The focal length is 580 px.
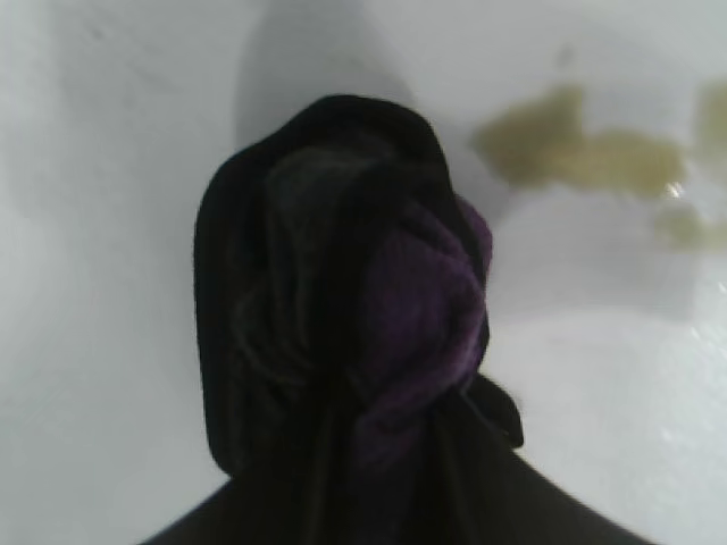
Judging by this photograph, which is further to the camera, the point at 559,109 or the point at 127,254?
the point at 127,254

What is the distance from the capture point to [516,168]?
0.138 meters

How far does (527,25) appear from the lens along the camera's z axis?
0.130 metres

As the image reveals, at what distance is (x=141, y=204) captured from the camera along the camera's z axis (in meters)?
0.162

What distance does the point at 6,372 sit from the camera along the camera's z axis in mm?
185

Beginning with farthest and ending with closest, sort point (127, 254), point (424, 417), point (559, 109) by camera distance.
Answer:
1. point (127, 254)
2. point (559, 109)
3. point (424, 417)

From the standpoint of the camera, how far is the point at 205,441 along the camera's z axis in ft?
0.578

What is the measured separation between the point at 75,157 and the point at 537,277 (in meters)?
0.128

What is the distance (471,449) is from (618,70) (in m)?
0.091

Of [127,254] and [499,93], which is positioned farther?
[127,254]

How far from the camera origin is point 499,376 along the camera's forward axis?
152 millimetres

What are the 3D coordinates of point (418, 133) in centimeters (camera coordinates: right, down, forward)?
(1.2, -3.0, 13.8)

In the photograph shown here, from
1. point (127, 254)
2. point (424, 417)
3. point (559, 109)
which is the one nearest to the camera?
point (424, 417)

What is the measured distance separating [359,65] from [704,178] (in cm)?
8.2

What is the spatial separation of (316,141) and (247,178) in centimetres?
1.9

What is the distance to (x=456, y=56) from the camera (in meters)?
0.135

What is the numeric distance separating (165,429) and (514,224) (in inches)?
4.72

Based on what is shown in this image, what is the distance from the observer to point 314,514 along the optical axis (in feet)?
0.227

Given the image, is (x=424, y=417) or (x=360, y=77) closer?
(x=424, y=417)

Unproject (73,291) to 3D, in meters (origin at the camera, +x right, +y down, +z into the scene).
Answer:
(-0.087, 0.009, 0.173)

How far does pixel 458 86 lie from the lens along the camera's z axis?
0.136m

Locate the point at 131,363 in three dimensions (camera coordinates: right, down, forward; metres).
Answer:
(-0.070, 0.031, 0.175)
